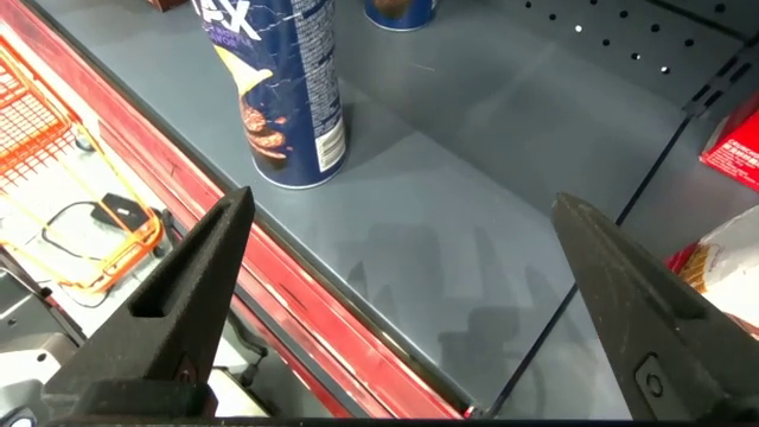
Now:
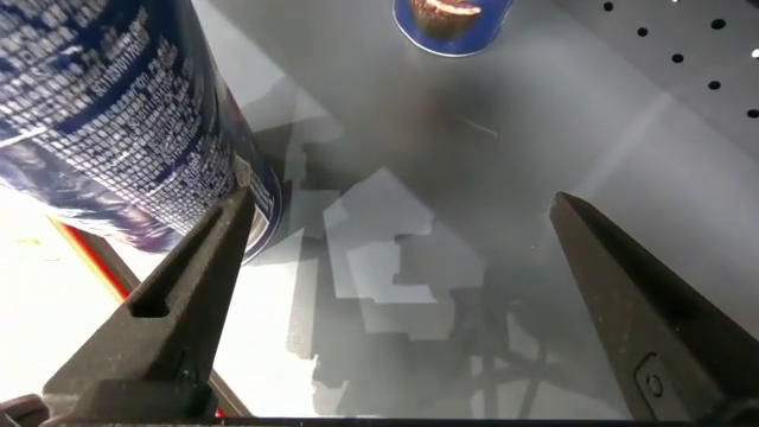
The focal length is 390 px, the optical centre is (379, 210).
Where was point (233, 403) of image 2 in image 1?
[264, 220]
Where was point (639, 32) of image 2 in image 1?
[527, 1]
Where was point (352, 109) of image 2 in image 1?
[338, 64]
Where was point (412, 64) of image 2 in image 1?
[378, 37]
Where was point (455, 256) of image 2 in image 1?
[410, 138]
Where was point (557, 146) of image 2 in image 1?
[480, 75]
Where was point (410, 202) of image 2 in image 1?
[379, 110]
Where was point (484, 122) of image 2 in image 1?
[428, 65]
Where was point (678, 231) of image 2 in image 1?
[570, 118]
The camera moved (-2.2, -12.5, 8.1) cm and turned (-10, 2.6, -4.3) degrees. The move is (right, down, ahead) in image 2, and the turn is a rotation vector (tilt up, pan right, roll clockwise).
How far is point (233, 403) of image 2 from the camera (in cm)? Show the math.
Same point in image 1: (264, 220)
Lens distortion: small
With the camera's turn undone = (264, 220) rotated by (10, -2.6, 4.3) degrees = (245, 142)
Shift in y = 142 - 403 = -261 px
Pixels from centre = 142 - 210 = -68 px
Depth = (focal length * move down - pixels from centre * move ahead) / shift = (390 * (-12.5) - (-68) * 8.1) / (-261) = (-4875 - (-550.8)) / (-261) = -4324.2 / (-261) = 16.6 cm
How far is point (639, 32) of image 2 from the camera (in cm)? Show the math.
Same point in image 1: (527, 1)
Lens distortion: small
With the camera's turn undone = (527, 1) rotated by (10, -2.6, 4.3) degrees = (542, -79)
Shift in y = -79 - 32 = -111 px
Pixels from centre = -79 - 210 = -289 px
Depth = (focal length * move down - pixels from centre * move ahead) / shift = (390 * (-12.5) - (-289) * 8.1) / (-111) = (-4875 - (-2340.9)) / (-111) = -2534.1 / (-111) = 22.8 cm
